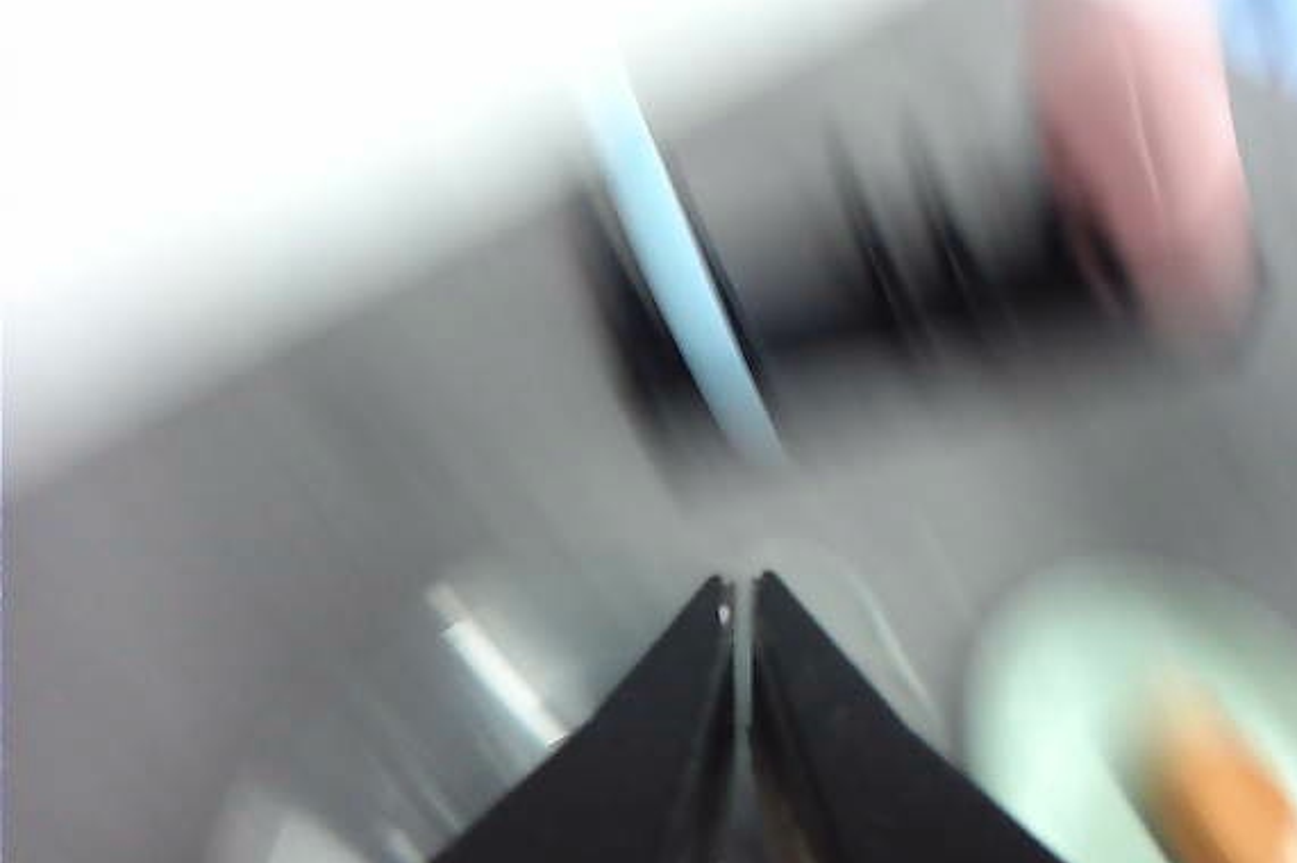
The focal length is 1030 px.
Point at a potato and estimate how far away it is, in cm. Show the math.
Pixel: (1227, 811)
Edge pixels: (1167, 854), (1279, 779)
Span in the image = √((1279 - 1167)² + (854 - 779)²) = 135 px
True span ≈ 6.6 cm
Depth = focal length · true span / span in the image = 1030 · 6.6 / 135 = 50.4 cm
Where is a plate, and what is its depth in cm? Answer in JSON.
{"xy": [1068, 721], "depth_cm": 52.4}
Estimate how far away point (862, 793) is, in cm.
7.8
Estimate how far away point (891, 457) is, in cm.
62.4
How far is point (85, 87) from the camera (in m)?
0.578
